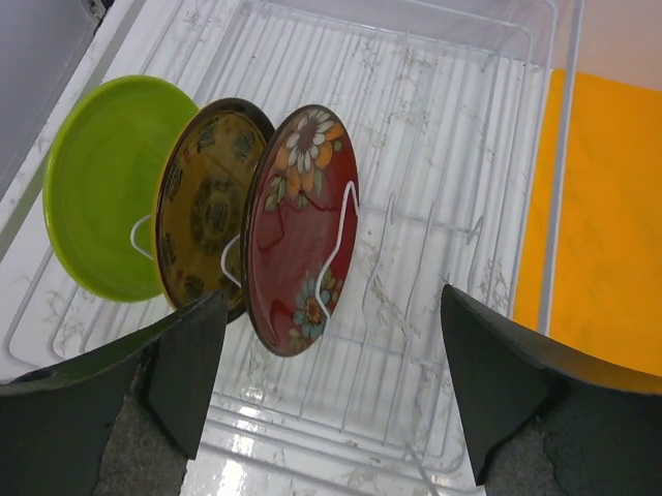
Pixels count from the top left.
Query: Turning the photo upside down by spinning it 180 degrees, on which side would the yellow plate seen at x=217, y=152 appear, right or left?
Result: right
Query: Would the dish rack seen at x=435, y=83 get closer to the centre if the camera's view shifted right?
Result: yes
